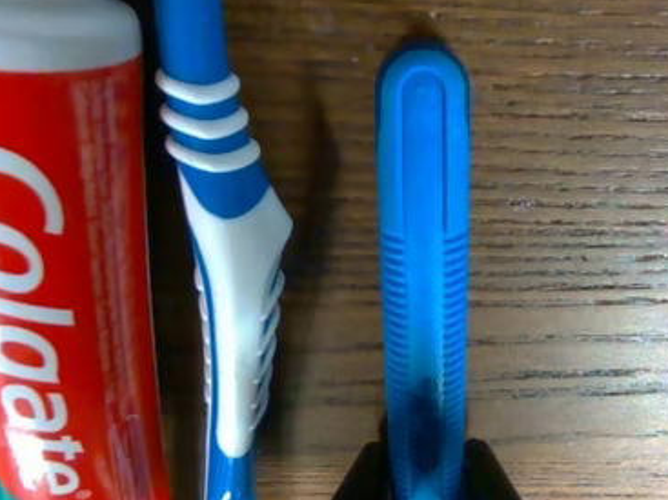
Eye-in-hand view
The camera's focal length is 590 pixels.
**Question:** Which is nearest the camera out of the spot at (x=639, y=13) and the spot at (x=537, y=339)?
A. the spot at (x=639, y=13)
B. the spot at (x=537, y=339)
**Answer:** A

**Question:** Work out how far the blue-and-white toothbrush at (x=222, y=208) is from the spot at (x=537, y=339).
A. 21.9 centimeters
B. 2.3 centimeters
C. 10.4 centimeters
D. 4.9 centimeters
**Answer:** D

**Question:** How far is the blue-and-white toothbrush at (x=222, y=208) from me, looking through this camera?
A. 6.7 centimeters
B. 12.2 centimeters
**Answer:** A

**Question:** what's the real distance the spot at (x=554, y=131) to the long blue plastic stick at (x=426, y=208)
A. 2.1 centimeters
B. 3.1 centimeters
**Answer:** A

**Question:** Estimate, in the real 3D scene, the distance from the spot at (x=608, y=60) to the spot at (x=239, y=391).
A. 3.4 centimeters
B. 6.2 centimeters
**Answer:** B

